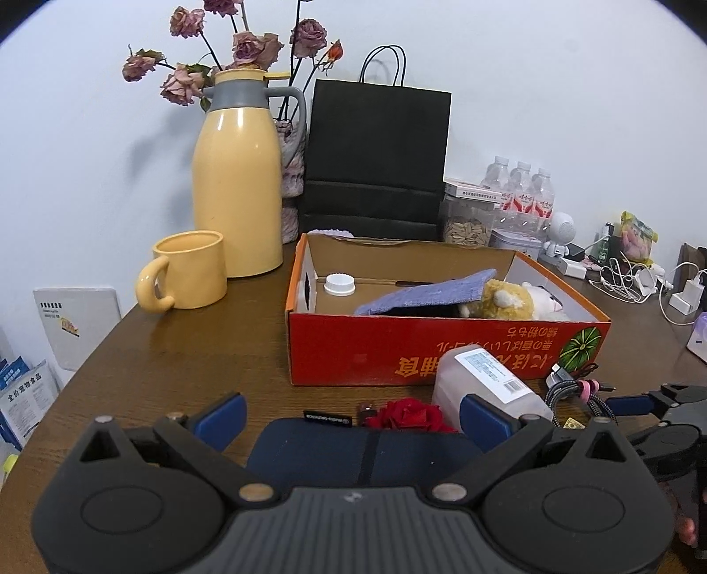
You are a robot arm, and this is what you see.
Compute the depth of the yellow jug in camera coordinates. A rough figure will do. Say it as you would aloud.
sixteen inches

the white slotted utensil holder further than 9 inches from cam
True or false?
no white slotted utensil holder visible

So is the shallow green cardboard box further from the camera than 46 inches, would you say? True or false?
not in this picture

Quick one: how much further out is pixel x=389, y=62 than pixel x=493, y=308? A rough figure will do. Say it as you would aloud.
eight inches

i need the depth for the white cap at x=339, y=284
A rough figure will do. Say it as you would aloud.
seventeen inches

